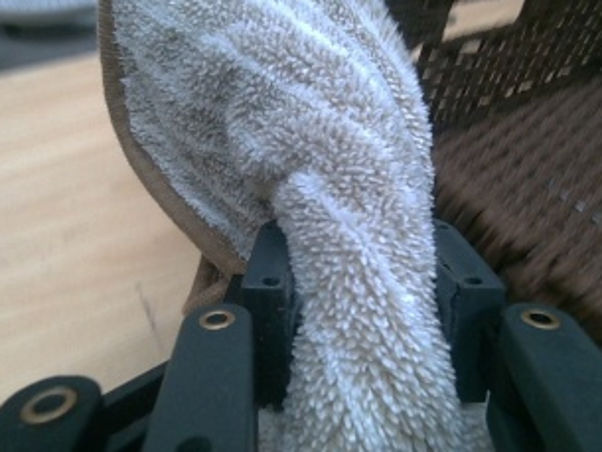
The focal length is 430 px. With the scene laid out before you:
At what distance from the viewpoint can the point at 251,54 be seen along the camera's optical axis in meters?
0.092

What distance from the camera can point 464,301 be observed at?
0.247ft

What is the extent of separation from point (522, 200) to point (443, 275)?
0.691 ft

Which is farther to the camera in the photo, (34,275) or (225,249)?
(34,275)

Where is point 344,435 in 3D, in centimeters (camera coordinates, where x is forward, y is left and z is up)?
(6.7, -0.7, -3.3)

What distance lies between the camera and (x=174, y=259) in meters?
0.236

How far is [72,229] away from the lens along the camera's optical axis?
0.248 metres

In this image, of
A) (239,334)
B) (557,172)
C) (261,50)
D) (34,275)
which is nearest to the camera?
(239,334)

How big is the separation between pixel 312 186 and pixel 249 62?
31 millimetres

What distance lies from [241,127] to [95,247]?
7.16 inches

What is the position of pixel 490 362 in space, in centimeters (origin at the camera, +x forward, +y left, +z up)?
(7.3, -3.3, -2.4)

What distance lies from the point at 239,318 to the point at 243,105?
0.152 feet

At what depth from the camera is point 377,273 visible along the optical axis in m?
0.077

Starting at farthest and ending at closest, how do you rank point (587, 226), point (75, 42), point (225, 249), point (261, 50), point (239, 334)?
point (75, 42) > point (587, 226) > point (225, 249) > point (261, 50) > point (239, 334)

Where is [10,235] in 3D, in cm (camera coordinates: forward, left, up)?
(24.4, 16.4, -0.6)

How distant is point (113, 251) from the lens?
0.238 m

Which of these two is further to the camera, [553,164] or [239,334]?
[553,164]

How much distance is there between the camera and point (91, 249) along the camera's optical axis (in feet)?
0.782

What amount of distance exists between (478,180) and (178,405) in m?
0.255

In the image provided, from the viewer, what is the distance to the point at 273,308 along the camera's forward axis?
7.4 centimetres

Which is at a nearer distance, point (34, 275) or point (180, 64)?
point (180, 64)

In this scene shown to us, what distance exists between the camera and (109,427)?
0.064m
